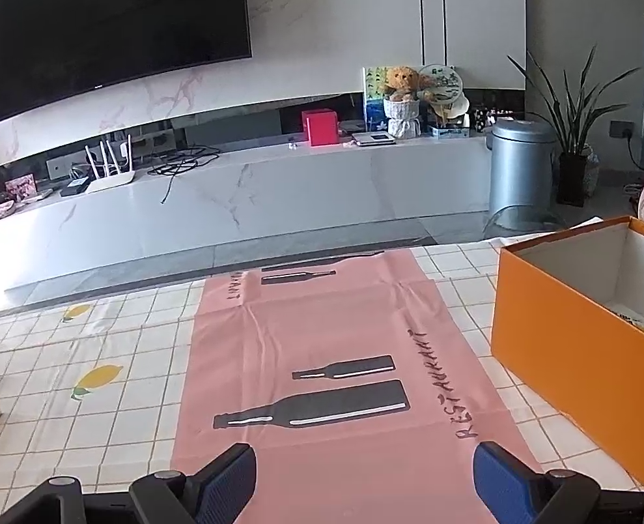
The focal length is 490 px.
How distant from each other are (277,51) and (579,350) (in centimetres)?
178.9

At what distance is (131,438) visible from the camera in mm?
402

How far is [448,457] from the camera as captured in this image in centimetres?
34.7

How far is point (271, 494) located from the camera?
0.33 metres

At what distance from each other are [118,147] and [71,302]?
0.67 metres

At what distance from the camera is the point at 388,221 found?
1.92 meters

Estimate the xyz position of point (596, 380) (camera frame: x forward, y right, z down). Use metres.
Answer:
(0.326, 0.213, 0.087)

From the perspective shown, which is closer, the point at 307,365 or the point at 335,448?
the point at 335,448

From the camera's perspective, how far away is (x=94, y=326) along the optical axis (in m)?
0.59

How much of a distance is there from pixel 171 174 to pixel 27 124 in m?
0.77

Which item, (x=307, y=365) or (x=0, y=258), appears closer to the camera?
(x=307, y=365)

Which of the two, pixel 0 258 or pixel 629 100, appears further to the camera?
pixel 629 100

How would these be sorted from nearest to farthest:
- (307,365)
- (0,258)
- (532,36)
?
1. (307,365)
2. (0,258)
3. (532,36)

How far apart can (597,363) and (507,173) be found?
1.54 meters

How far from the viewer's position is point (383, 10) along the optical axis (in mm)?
1811

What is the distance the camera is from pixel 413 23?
6.052 feet

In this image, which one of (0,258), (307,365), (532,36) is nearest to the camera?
(307,365)

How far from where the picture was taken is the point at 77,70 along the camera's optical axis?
1.65 meters

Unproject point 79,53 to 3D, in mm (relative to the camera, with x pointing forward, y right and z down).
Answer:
(1626, -957, -850)

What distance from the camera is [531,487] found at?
95mm

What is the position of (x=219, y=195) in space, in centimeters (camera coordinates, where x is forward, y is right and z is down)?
(179.4, -38.4, -25.6)

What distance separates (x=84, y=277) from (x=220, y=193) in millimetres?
633

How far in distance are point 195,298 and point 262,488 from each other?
13.25 inches
